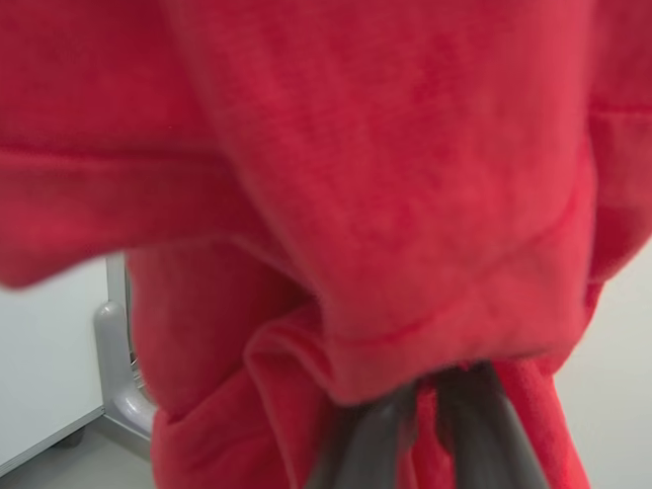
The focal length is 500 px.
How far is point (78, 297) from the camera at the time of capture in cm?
68.4

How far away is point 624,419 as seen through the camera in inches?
20.61

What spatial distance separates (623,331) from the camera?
0.503 meters

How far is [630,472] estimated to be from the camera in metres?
0.534

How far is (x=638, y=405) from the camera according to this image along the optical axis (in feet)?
1.679

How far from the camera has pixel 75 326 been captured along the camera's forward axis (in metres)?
0.693

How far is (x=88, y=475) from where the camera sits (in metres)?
0.765
